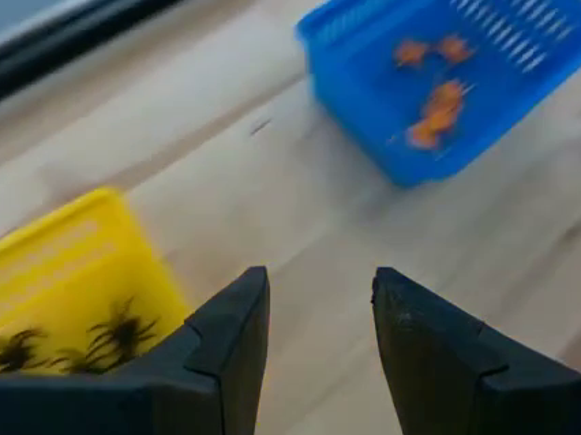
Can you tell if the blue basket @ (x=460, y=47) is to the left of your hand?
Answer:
No
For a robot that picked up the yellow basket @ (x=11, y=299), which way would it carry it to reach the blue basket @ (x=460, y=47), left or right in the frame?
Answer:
right
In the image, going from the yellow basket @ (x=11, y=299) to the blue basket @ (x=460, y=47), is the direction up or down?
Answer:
up
